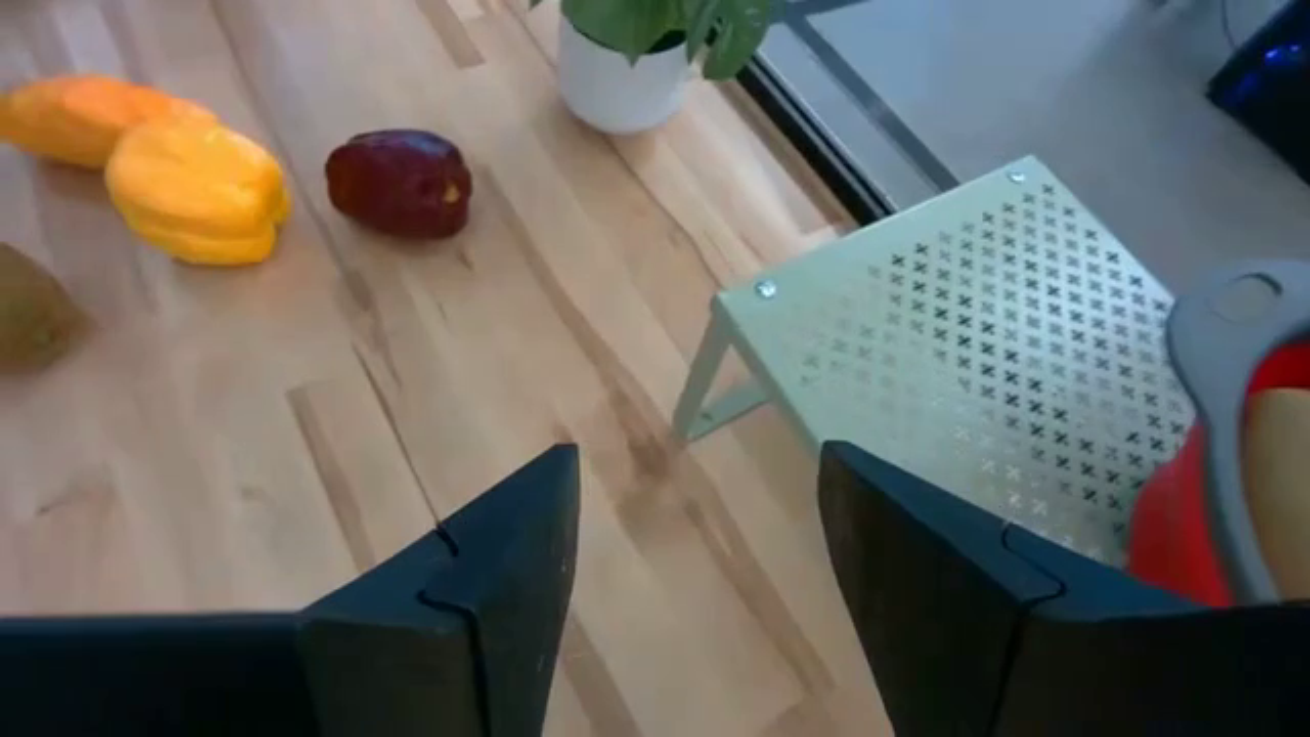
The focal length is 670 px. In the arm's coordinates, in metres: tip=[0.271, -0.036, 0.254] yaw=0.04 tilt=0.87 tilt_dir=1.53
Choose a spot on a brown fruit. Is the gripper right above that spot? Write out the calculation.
Brown fruit: pixel (398, 172)
Spot straight below the gripper: (620, 648)
Gap right in the image: about -0.141 m
Gap up in the image: about 0.249 m
Image right, in the arm's axes = (cos(yaw), sin(yaw)) = (cos(0.04), sin(0.04)) = (0.999, 0.040)
Image up, in the arm's axes = (-sin(yaw), cos(yaw)) = (-0.040, 0.999)
Move = gap right * image right + gap up * image up = -0.141 * (0.999, 0.040) + 0.249 * (-0.040, 0.999) = (-0.151, 0.243) m
New position = tip + move = (0.271, -0.036) + (-0.151, 0.243) = (0.120, 0.207) m
Distance to move = sqrt((-0.151)^2 + 0.243^2) = 0.286 m
Lined up (within 0.02 m)? 0.286 >= 0.02, so no
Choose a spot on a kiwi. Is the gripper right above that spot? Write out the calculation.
Kiwi: pixel (44, 320)
Spot straight below the gripper: (620, 648)
Gap right in the image: about -0.303 m
Gap up in the image: about 0.144 m
Image right, in the arm's axes = (cos(yaw), sin(yaw)) = (cos(0.04), sin(0.04)) = (0.999, 0.040)
Image up, in the arm's axes = (-sin(yaw), cos(yaw)) = (-0.040, 0.999)
Move = gap right * image right + gap up * image up = -0.303 * (0.999, 0.040) + 0.144 * (-0.040, 0.999) = (-0.308, 0.132) m
New position = tip + move = (0.271, -0.036) + (-0.308, 0.132) = (-0.037, 0.096) m
Distance to move = sqrt((-0.308)^2 + 0.132^2) = 0.335 m
Lined up (within 0.02 m)? 0.335 >= 0.02, so no
